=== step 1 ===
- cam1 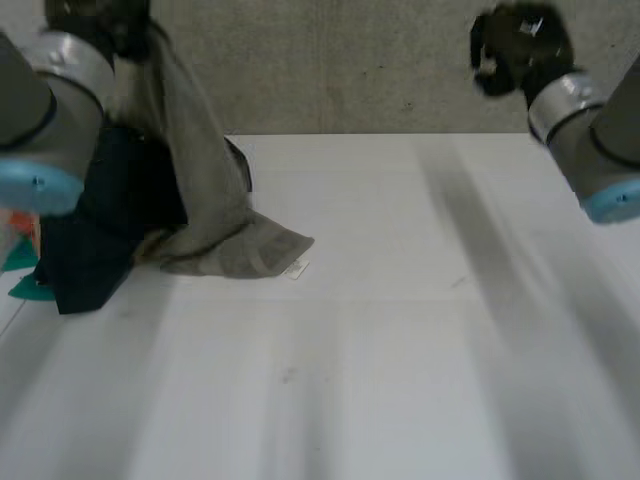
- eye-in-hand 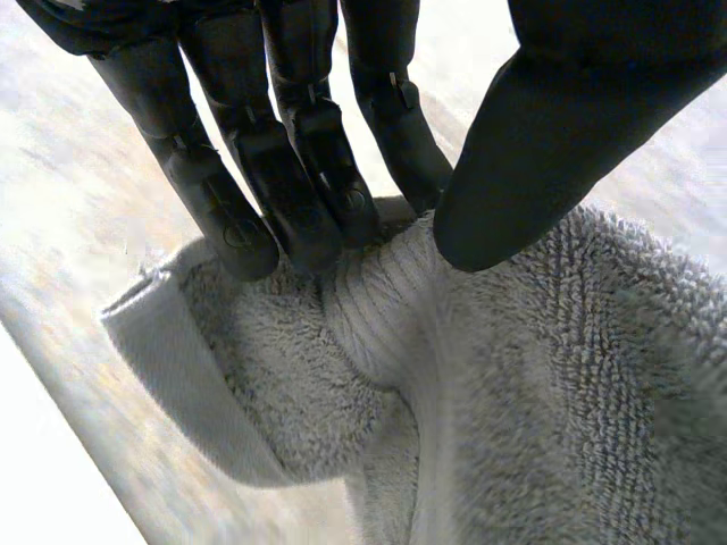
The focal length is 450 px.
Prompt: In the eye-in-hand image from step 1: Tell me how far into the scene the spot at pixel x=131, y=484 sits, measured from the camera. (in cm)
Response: 53.8 cm.

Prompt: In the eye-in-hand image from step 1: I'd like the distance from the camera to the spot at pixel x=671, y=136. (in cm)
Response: 58.4 cm.

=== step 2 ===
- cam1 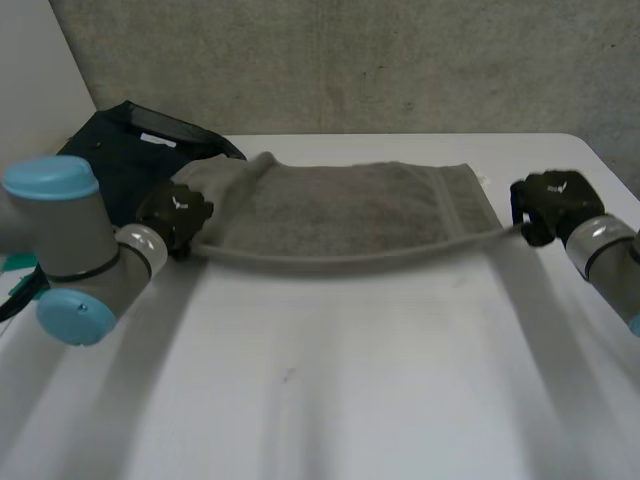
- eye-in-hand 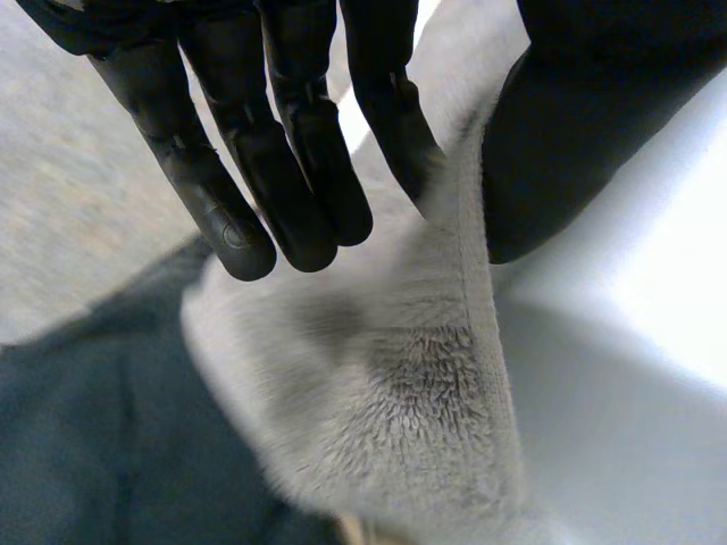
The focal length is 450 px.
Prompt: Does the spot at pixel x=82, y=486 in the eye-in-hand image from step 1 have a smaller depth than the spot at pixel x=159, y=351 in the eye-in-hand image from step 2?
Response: No.

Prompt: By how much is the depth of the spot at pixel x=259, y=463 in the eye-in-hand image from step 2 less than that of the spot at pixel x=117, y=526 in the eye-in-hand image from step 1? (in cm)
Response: 36.9 cm.

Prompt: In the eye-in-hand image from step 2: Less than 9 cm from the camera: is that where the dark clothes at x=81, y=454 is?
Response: No.

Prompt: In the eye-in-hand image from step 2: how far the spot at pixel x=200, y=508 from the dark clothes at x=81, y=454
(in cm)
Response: 4.6 cm.

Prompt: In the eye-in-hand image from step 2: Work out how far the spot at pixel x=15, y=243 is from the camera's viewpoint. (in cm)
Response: 47.0 cm.

